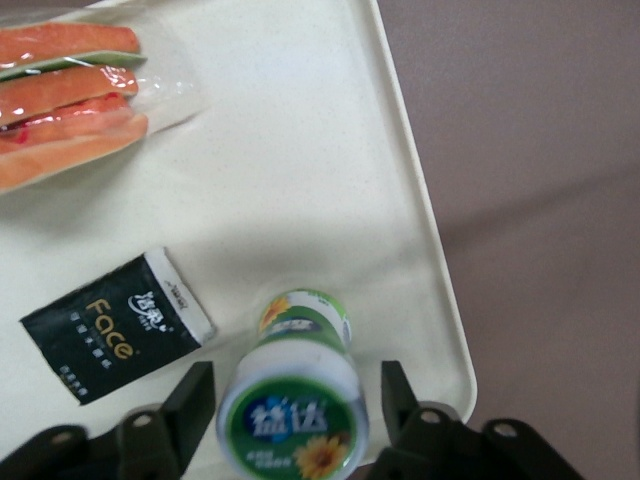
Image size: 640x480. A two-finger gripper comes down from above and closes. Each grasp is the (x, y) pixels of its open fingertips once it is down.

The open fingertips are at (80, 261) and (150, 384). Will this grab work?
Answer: Yes

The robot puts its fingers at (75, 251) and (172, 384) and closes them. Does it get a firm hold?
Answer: Yes

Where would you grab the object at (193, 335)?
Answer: [[91, 257], [168, 374]]

